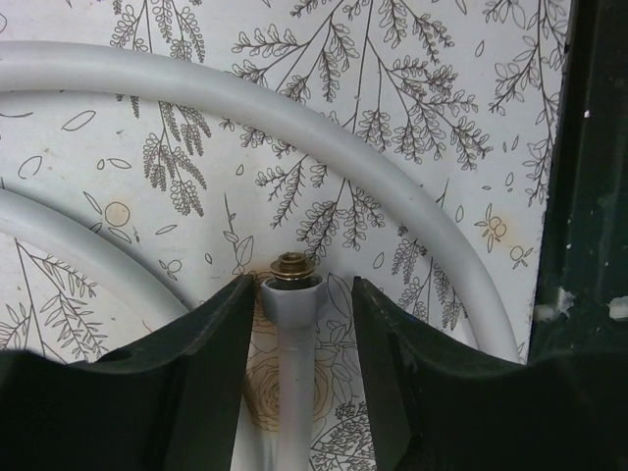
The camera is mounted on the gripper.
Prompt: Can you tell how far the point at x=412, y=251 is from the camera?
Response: Approximately 15.3 cm

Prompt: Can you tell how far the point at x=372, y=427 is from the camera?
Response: Approximately 10.9 cm

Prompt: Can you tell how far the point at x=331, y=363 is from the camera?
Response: Approximately 16.1 cm

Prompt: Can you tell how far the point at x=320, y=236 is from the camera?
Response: Approximately 14.9 cm

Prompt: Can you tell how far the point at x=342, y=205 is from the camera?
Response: Approximately 14.7 cm

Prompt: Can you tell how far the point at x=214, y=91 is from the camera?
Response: Approximately 12.5 cm

